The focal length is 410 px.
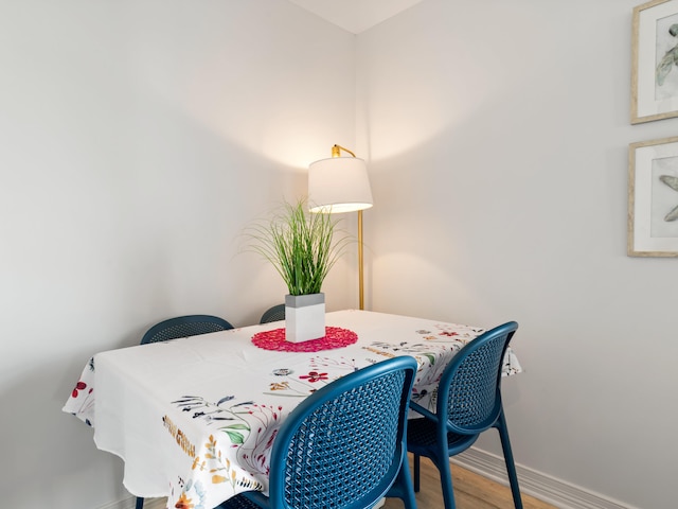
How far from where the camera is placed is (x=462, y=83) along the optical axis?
212 cm

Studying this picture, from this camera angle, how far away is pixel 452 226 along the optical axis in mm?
2176

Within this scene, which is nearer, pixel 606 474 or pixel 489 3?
pixel 606 474

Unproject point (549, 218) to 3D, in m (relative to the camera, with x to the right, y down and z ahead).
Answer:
(0.94, -0.16, 1.81)

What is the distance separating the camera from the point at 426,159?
228 cm

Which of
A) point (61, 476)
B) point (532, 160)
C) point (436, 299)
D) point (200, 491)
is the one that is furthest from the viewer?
point (436, 299)

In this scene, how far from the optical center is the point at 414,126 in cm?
234

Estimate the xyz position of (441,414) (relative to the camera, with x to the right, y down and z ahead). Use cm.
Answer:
(32, 49, 125)

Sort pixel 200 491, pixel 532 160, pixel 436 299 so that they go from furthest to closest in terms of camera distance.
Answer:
pixel 436 299 > pixel 532 160 > pixel 200 491

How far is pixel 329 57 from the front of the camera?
8.31 feet

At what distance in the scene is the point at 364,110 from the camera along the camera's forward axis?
263cm

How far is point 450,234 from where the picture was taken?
7.17ft

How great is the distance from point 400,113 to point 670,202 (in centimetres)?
141

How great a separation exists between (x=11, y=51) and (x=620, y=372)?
2.59 metres

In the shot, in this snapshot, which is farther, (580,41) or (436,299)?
(436,299)

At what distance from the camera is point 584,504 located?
67.7 inches

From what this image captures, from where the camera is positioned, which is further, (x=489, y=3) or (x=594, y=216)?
(x=489, y=3)

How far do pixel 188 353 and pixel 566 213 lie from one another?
5.34ft

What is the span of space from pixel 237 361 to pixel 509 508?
139 cm

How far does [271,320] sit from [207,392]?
1.08 metres

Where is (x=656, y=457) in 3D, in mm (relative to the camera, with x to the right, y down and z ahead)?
(1218, 779, 1559)

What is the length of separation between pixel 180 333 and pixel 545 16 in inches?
84.2

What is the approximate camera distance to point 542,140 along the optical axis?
1818 millimetres
